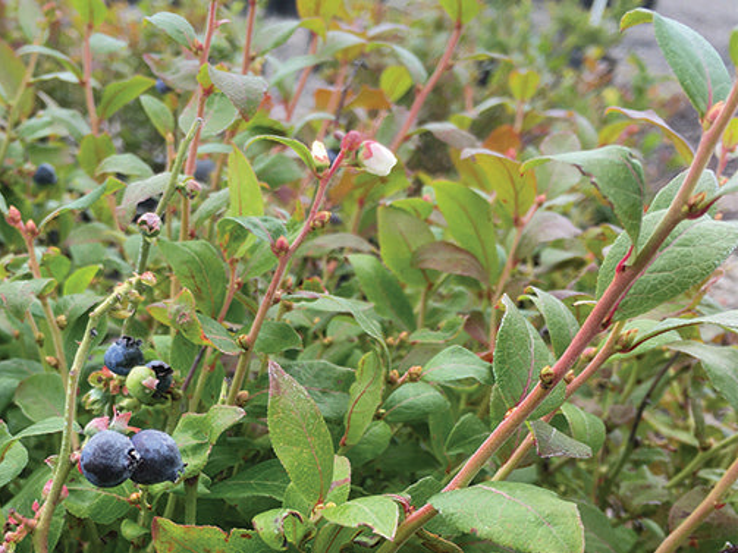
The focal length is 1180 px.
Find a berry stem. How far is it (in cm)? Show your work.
Pixel: (278, 279)
Opposite edges: (228, 402), (342, 150)
Apparent size = √((342 − 228)² + (402 − 150)²) = 277 px
Actual size ≈ 6.2 cm
Depth = focal length × actual size ÷ apparent size = 1180 × 6.2 ÷ 277 = 26.4 cm
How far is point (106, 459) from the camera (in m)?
0.221
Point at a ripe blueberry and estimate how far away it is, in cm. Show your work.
Pixel: (109, 458)
Opposite edges: (85, 475), (131, 443)
Apparent size = √((131 − 85)² + (475 − 443)²) = 56 px
Actual size ≈ 1.0 cm
Depth = focal length × actual size ÷ apparent size = 1180 × 1.0 ÷ 56 = 21.1 cm
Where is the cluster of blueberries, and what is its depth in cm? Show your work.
Pixel: (141, 446)
Opposite edges: (129, 478), (137, 339)
Apparent size = √((137 − 129)² + (478 − 339)²) = 139 px
Actual size ≈ 2.7 cm
Depth = focal length × actual size ÷ apparent size = 1180 × 2.7 ÷ 139 = 22.9 cm
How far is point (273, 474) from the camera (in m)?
0.271
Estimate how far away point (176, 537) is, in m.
0.232
